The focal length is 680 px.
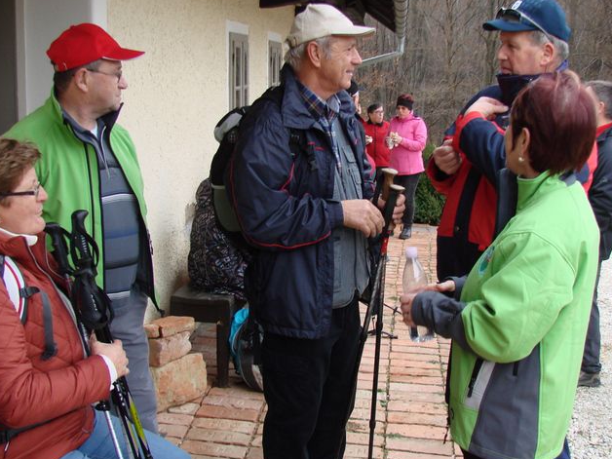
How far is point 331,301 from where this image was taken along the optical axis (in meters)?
2.40

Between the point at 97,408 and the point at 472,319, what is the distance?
119 centimetres

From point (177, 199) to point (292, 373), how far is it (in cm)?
311

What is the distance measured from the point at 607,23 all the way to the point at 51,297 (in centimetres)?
2765

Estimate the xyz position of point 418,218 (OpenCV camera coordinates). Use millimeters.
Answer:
(1901, -181, 11389)

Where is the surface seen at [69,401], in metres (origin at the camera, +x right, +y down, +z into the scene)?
(-0.64, 0.47, 1.87)

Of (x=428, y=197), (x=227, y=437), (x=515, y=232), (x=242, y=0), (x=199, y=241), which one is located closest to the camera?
(x=515, y=232)

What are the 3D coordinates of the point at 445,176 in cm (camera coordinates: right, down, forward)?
(57, -21, 274)

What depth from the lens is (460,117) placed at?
255 cm

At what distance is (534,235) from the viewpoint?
1.73 metres

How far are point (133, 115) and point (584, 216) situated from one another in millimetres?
3100

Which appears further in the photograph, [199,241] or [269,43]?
[269,43]

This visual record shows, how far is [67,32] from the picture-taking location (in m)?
2.65

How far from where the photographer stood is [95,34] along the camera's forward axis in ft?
8.59

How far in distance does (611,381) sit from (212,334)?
298cm

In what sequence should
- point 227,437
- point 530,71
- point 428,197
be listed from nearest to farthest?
point 530,71 → point 227,437 → point 428,197

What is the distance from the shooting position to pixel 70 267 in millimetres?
2093

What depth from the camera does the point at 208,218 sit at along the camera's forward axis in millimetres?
4905

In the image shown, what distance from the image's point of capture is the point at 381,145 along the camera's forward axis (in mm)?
9190

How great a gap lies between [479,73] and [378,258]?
2289 centimetres

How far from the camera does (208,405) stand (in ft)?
12.9

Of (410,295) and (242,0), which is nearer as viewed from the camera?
(410,295)

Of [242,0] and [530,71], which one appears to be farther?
[242,0]
